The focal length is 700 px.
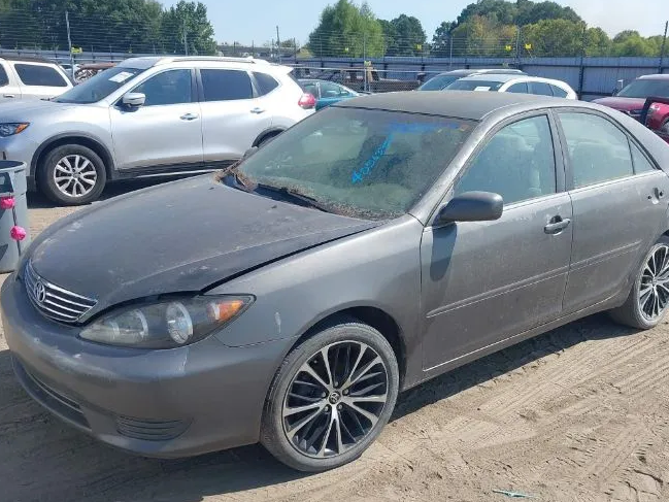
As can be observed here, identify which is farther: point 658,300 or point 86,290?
point 658,300

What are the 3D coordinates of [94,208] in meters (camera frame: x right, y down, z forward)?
(-1.38, -0.24, 4.14)

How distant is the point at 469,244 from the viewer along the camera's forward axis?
361 centimetres

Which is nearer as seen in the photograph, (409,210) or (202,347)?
(202,347)

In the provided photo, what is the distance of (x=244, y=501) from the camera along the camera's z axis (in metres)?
3.10

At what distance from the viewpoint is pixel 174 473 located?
330 cm

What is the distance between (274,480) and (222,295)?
95cm

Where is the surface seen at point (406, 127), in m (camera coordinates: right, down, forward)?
(0.42, -0.72, 4.07)

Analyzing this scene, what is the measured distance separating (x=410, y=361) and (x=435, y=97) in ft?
6.00

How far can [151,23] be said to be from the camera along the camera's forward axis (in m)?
37.3

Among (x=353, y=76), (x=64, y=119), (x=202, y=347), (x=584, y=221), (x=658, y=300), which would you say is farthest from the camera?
(x=353, y=76)

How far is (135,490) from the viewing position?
10.4 ft

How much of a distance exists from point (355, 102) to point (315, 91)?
41.3ft

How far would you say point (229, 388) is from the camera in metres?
2.91

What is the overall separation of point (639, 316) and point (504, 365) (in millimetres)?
1212

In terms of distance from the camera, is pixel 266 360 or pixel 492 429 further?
pixel 492 429

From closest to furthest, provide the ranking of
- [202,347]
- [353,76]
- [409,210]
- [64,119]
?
[202,347] < [409,210] < [64,119] < [353,76]

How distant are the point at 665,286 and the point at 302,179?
2.92 metres

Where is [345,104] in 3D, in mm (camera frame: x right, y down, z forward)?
(77, -972, 4692)

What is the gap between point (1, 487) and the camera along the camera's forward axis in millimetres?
3164

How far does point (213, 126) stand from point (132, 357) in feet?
22.2

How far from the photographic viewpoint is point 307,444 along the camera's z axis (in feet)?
10.7

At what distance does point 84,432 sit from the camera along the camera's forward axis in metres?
3.05
